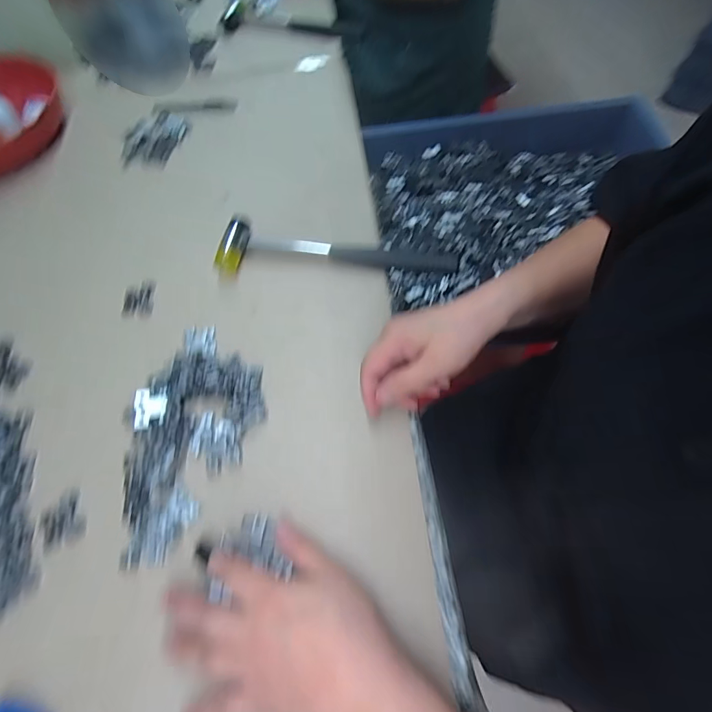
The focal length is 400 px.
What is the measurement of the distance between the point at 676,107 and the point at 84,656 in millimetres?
2088

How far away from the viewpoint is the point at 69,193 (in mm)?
506

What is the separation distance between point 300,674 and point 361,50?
0.90 metres

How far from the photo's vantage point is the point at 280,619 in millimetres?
250

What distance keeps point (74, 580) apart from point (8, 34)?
0.84 metres

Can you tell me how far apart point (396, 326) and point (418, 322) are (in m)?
0.02

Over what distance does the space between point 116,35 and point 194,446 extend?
827 millimetres

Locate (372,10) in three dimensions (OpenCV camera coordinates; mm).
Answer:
(29, -625, 663)

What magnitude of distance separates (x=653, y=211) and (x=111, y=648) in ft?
1.54

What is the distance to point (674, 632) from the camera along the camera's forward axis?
188 mm

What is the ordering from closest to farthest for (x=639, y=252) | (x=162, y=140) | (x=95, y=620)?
(x=639, y=252), (x=95, y=620), (x=162, y=140)

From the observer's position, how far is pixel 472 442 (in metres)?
0.39

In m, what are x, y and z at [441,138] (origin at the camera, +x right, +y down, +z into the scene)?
(0.160, -0.409, 0.709)

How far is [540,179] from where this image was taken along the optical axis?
744 mm

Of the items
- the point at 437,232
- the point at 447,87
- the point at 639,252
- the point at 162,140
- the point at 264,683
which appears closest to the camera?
the point at 639,252

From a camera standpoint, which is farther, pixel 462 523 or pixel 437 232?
pixel 437 232

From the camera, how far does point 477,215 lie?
69.7 centimetres

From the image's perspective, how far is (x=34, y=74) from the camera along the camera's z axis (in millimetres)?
554

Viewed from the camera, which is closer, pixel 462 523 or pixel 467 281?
pixel 462 523

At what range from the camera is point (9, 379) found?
15.23 inches

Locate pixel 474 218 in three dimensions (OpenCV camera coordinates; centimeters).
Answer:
(21.2, -25.0, 69.4)

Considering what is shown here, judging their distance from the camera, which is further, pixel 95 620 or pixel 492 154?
pixel 492 154

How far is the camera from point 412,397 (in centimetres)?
32.8
